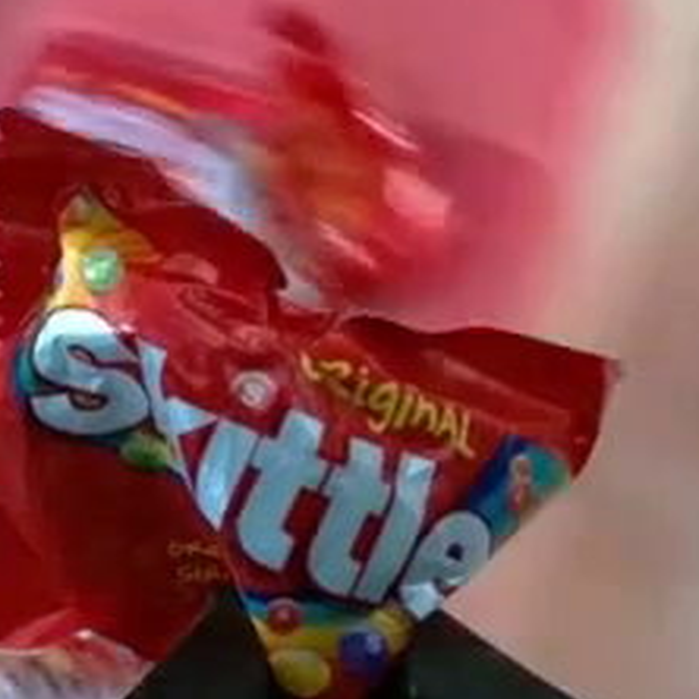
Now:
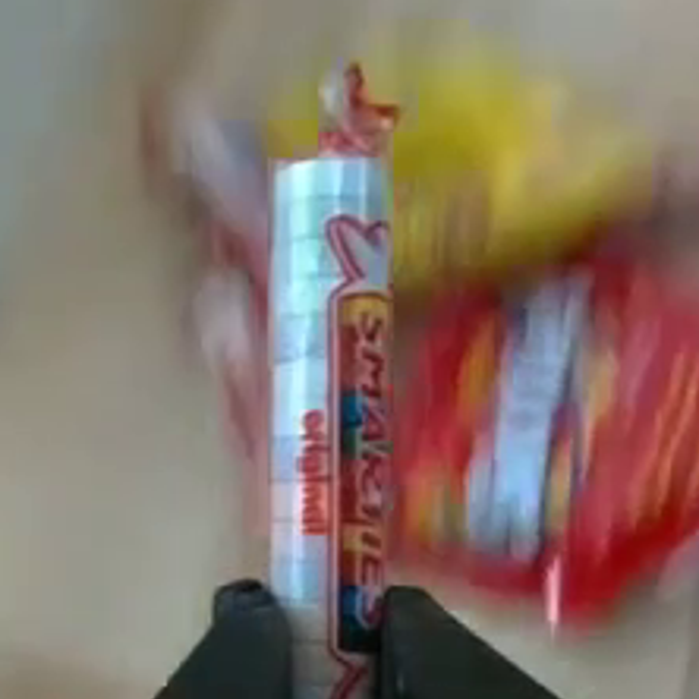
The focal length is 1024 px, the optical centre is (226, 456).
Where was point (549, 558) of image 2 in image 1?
out of view
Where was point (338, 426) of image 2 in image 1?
moved
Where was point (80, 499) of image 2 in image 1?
out of view
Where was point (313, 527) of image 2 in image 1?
moved
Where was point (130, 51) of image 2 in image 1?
out of view
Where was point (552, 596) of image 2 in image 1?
out of view
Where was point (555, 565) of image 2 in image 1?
out of view
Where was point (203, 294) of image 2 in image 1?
out of view
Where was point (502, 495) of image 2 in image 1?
out of view
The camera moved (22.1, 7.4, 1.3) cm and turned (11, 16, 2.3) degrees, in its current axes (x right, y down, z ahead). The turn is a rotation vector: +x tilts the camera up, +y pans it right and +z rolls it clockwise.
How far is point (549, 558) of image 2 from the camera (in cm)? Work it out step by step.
In image 1: out of view, so can't triangulate
Estimated depth ~ 18.5 cm
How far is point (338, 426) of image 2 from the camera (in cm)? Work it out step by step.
In image 1: it moved, so can't triangulate
Estimated depth ~ 10.2 cm
